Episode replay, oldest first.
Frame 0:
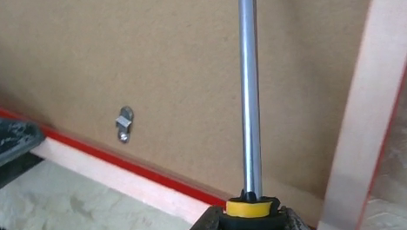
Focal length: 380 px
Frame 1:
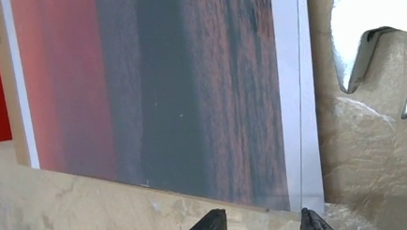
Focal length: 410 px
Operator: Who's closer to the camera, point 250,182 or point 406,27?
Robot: Point 406,27.
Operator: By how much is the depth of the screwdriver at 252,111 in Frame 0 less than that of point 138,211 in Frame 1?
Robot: 14.5 cm.
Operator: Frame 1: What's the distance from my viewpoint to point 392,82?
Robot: ~12.9 cm.
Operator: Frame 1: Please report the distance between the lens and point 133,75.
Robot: ~24.1 cm.
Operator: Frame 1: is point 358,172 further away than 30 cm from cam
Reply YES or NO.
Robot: NO.
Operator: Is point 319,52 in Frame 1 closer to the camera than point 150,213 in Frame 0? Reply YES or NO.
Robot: YES.
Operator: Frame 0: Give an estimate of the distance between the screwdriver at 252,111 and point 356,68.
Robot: ~3.9 cm.
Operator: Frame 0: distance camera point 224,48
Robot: ~16.1 cm.
